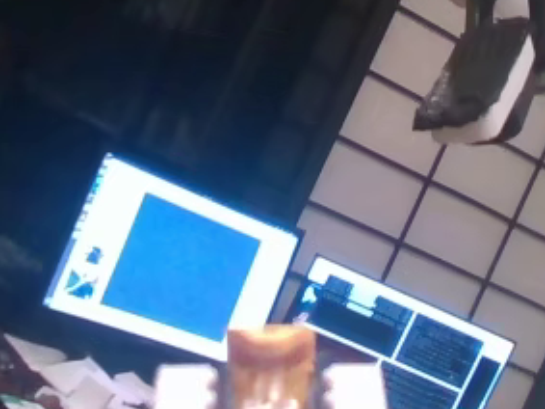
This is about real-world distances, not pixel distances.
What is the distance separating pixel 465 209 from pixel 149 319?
4.069 feet

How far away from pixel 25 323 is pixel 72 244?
0.321m

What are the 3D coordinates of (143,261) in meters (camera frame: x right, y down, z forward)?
(-0.246, 0.108, 2.257)

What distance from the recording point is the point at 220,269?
7.725 ft

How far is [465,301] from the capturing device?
3270 millimetres

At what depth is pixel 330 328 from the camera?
111.37 inches

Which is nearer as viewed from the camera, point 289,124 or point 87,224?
point 87,224

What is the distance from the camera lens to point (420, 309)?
2917 mm

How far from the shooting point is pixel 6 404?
181.9 centimetres

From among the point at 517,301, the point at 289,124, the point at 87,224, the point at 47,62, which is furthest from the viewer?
the point at 517,301

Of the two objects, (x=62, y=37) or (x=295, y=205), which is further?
(x=295, y=205)

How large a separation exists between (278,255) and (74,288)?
43.8 centimetres

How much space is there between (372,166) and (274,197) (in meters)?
0.295

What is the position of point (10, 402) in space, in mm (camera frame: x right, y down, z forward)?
(-401, 301, 1836)

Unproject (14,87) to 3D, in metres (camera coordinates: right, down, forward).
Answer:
(-0.589, -0.266, 2.682)

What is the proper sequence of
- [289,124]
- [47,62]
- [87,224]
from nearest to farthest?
[87,224], [47,62], [289,124]

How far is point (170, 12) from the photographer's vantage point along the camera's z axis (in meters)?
2.856

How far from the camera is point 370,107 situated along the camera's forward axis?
10.210 feet

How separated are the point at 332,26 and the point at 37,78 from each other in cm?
80.9

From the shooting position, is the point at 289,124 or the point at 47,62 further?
the point at 289,124

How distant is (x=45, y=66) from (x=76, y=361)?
2.697ft

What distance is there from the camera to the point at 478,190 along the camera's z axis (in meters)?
3.244

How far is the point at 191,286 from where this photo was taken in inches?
91.40
